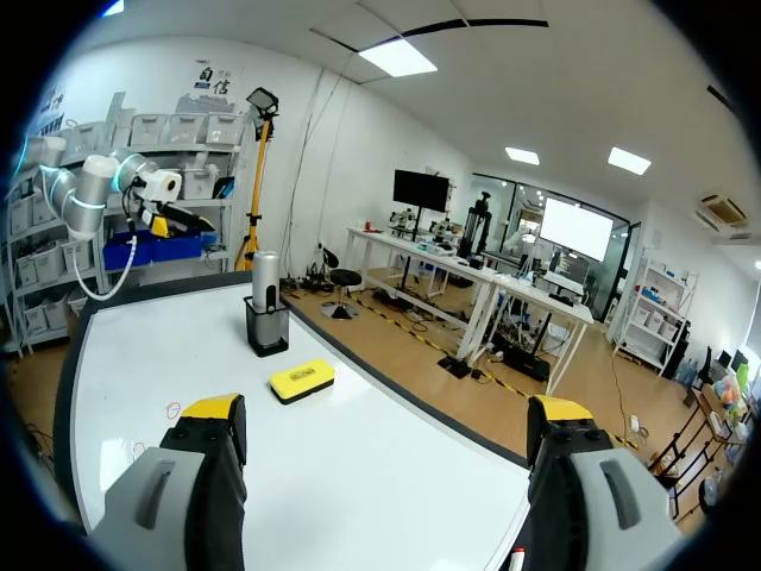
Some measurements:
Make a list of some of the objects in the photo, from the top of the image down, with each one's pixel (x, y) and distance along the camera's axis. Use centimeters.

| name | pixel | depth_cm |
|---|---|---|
| white storage bin | [222, 127] | 118.1 |
| black monitor | [428, 192] | 235.9 |
| white projection screen | [577, 228] | 151.6 |
| black stool | [343, 278] | 218.4 |
| black mesh pen holder | [266, 331] | 42.6 |
| yellow whiteboard eraser | [294, 384] | 35.7 |

